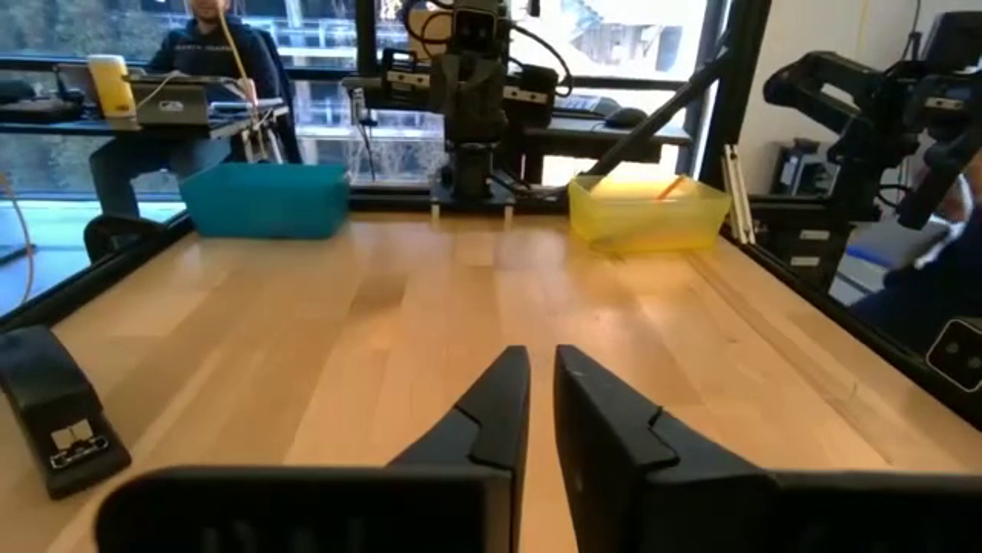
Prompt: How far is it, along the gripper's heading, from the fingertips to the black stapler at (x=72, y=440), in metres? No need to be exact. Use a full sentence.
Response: The remaining forward travel before the fingers are even with the black stapler at (x=72, y=440) is 0.13 metres.

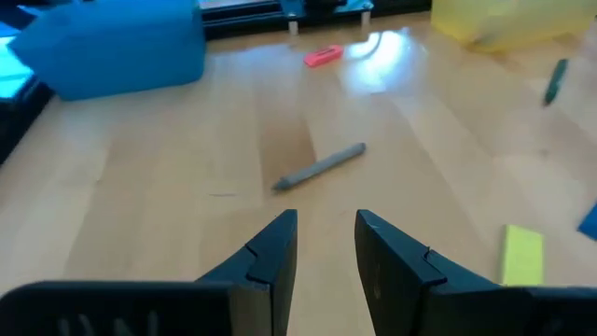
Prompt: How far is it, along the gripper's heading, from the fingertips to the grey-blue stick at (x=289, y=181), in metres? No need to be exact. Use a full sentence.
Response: The remaining forward travel before the fingers are even with the grey-blue stick at (x=289, y=181) is 0.12 metres.

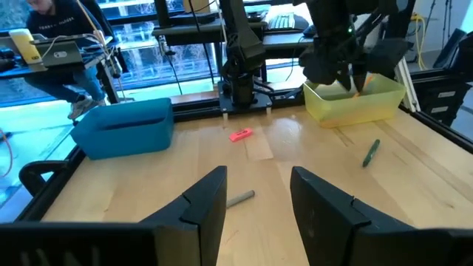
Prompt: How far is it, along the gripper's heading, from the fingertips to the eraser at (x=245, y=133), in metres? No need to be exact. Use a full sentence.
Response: The remaining forward travel before the fingers are even with the eraser at (x=245, y=133) is 0.39 metres.

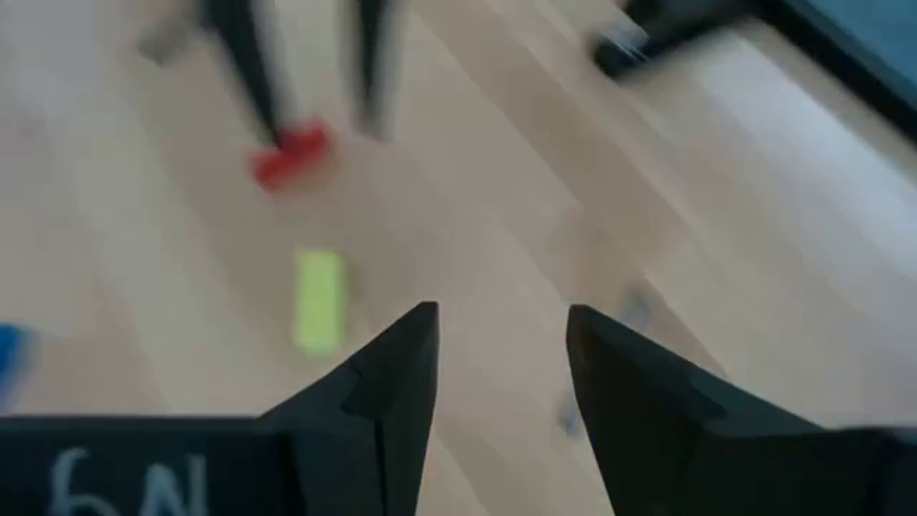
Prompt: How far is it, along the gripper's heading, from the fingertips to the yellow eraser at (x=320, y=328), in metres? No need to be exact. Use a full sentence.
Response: The remaining forward travel before the fingers are even with the yellow eraser at (x=320, y=328) is 0.10 metres.

